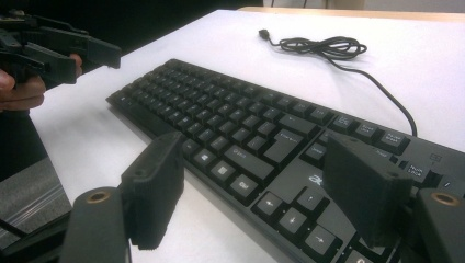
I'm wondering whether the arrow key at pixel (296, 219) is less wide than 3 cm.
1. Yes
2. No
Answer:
1
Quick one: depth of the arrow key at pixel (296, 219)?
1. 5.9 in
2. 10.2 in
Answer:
1
